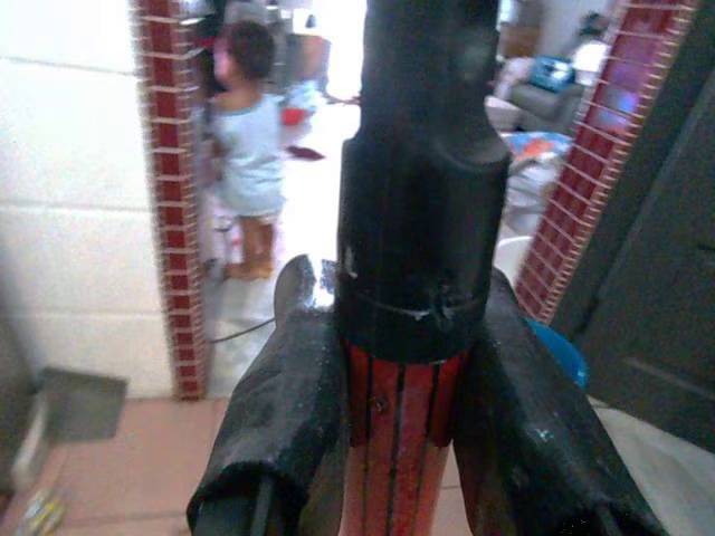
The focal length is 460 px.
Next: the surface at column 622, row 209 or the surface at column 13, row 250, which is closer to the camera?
surface at column 13, row 250
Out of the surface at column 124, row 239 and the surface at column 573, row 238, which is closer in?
surface at column 124, row 239
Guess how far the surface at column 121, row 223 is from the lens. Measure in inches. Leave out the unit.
31.6
